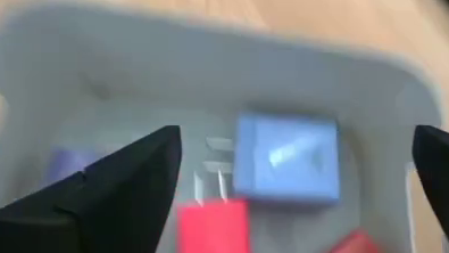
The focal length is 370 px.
In the image seen by the wrist camera, must the arm shift upward or downward to aim at the light blue block at x=285, y=155? Answer: Down
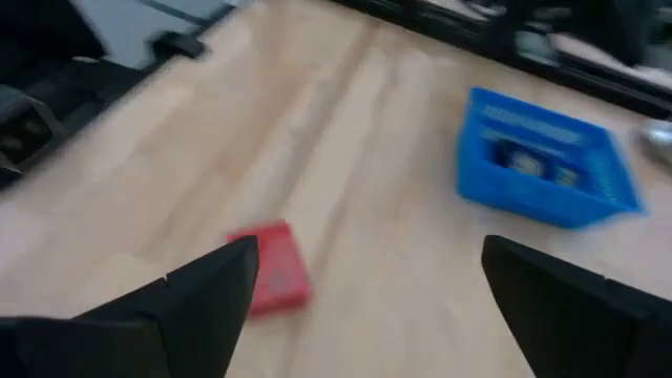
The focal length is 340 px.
In the image seen by the wrist camera, must the arm shift upward or downward to aim at the red charger block? Answer: Down
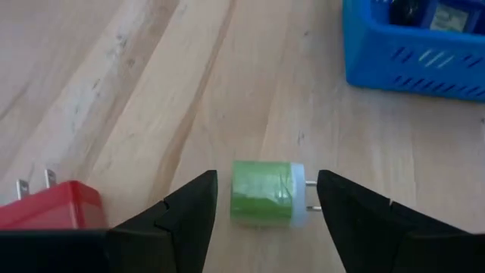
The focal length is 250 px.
In the image seen by the wrist camera, must the arm shift upward or downward to aim at the blue tray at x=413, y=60? Answer: Up
